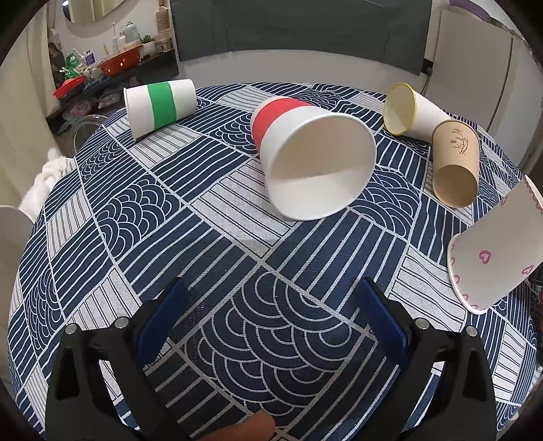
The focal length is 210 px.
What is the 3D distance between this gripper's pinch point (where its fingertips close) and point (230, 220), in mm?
46

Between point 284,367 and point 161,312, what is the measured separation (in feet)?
0.218

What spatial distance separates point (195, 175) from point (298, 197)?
3.67 inches

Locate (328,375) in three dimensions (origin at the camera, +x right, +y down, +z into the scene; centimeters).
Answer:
(3.0, 8.1, 8.5)

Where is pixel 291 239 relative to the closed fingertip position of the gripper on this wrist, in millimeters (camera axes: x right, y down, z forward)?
(14, -23, 4)

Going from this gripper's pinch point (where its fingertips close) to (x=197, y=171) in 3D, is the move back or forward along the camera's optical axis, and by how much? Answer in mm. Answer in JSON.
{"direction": "forward", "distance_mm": 44}

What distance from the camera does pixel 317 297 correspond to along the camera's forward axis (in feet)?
0.365

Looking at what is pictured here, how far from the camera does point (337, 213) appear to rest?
0.481 feet

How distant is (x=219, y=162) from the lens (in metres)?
0.180

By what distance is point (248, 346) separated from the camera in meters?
0.095

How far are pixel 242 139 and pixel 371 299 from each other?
18.5cm

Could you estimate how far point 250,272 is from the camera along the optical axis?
0.121 m

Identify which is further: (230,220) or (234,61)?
(234,61)

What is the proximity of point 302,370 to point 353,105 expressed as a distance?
0.335 metres

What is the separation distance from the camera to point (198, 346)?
9.4 cm

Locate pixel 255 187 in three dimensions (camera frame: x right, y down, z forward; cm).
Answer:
(-1.2, -2.6, 16.1)

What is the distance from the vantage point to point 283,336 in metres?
0.099

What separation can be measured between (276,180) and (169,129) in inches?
7.78

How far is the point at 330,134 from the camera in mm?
106

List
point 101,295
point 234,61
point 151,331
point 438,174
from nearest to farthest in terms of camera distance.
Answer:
1. point 151,331
2. point 101,295
3. point 438,174
4. point 234,61

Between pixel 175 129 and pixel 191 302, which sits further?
pixel 175 129

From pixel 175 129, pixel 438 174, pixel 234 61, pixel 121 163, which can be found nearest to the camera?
pixel 438 174

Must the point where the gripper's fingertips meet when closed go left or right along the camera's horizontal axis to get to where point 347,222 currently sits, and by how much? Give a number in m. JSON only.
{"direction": "right", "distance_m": 0.054}

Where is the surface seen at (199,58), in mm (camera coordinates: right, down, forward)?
(-311, -704, 667)

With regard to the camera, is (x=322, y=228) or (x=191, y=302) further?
(x=322, y=228)

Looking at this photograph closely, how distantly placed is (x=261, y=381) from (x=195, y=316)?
0.051 meters

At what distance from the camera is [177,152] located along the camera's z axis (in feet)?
0.639
